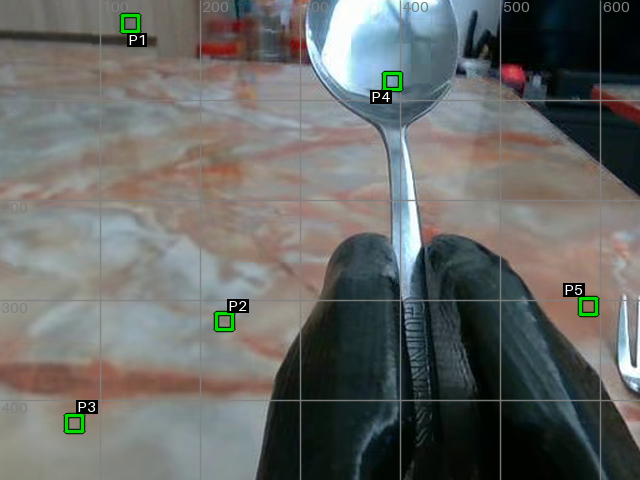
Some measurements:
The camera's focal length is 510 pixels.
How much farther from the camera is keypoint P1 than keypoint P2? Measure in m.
Looks like 0.919 meters.

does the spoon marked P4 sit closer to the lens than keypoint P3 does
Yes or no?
yes

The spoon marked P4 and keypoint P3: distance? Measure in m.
Estimated: 0.158 meters.

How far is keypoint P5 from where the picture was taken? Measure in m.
Roughly 0.251 meters.

